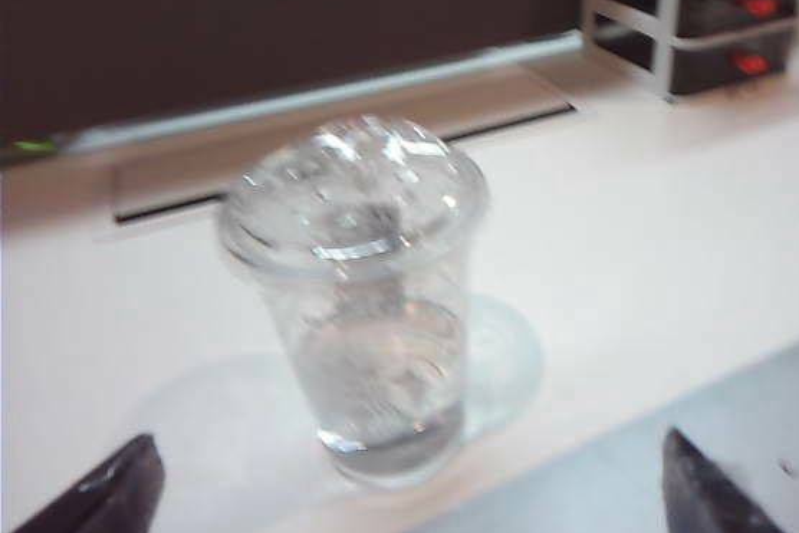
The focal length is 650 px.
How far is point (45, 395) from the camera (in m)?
0.32
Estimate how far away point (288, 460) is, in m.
0.28
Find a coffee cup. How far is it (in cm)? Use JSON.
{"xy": [361, 309], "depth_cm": 20.9}
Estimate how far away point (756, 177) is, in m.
0.46
